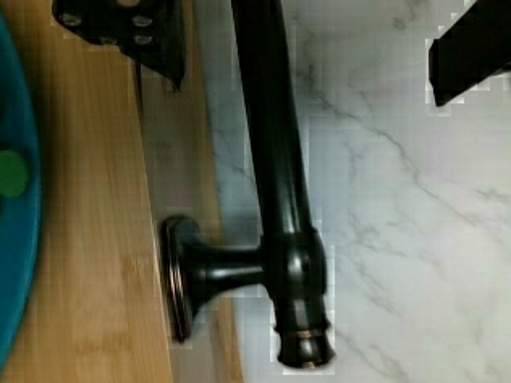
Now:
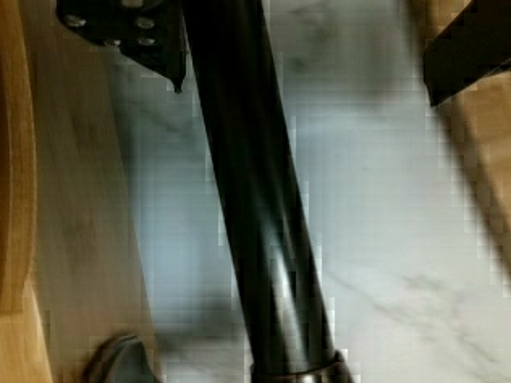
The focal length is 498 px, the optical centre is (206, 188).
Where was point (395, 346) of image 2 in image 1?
[469, 243]
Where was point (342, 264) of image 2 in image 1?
[430, 180]
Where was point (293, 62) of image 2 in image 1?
[401, 24]
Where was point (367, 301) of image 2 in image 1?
[449, 209]
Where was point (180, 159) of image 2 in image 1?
[308, 98]
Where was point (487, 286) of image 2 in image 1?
out of view
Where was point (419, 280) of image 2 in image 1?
[492, 194]
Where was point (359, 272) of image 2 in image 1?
[444, 186]
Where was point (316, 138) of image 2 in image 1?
[416, 83]
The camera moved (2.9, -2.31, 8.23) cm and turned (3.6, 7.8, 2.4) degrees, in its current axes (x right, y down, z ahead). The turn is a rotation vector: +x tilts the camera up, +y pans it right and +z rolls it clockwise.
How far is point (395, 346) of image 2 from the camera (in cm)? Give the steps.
Match in image 1: (469, 243)
Lens distortion: small
Corrected for the turn = (469, 243) rotated by (-3.6, -7.8, -2.4) degrees = (392, 262)
Disparity in y = 262 - 346 = -84 px
Pixels from centre = 262 - 188 = 74 px
Depth = (focal length * move down - pixels from centre * move ahead) / disparity = (498 * (-2.31) - 74 * 8.23) / (-84) = (-1150.38 - 609.02) / (-84) = -1759.4 / (-84) = 20.9 cm
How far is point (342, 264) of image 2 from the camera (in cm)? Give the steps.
Match in image 1: (430, 180)
Lens distortion: small
Corrected for the turn = (430, 180) rotated by (-3.6, -7.8, -2.4) degrees = (353, 203)
Disparity in y = 203 - 264 = -61 px
Pixels from centre = 203 - 188 = 15 px
Depth = (focal length * move down - pixels from centre * move ahead) / disparity = (498 * (-2.31) - 15 * 8.23) / (-61) = (-1150.38 - 123.45) / (-61) = -1273.83 / (-61) = 20.9 cm
